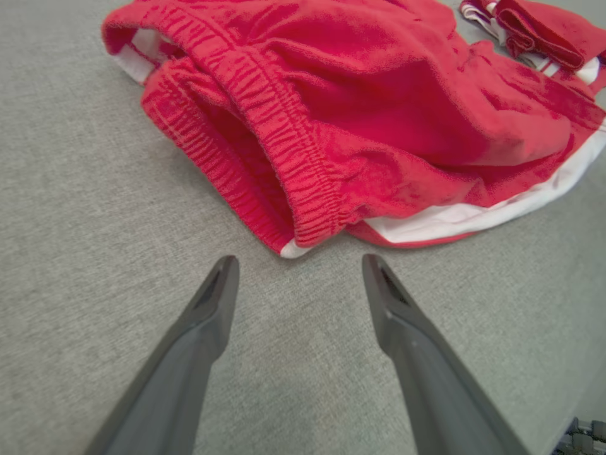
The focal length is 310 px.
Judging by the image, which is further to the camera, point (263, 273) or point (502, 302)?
point (502, 302)

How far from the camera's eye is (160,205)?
14.2 centimetres

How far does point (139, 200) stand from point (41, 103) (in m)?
0.083

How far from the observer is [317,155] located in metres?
0.119

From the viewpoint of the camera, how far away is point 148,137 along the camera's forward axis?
162 mm

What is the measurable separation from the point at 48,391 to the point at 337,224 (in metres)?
0.117

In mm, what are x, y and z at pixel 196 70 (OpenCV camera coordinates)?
(-41, -60, 120)

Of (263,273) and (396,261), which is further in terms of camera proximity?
(396,261)

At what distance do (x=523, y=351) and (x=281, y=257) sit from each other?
136 mm

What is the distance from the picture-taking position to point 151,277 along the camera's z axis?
0.126m

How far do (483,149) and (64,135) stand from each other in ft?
0.656

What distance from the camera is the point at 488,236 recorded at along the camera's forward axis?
0.188 m

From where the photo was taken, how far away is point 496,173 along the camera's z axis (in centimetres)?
18.7

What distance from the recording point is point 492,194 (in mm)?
184

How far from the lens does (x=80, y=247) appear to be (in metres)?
0.125

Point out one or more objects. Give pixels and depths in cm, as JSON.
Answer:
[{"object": "shorts", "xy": [360, 107], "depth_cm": 12.7}]

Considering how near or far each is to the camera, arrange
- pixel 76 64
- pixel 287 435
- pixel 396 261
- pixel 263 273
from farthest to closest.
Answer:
pixel 76 64
pixel 396 261
pixel 263 273
pixel 287 435

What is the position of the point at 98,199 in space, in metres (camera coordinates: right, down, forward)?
(-0.091, -0.012, 0.137)
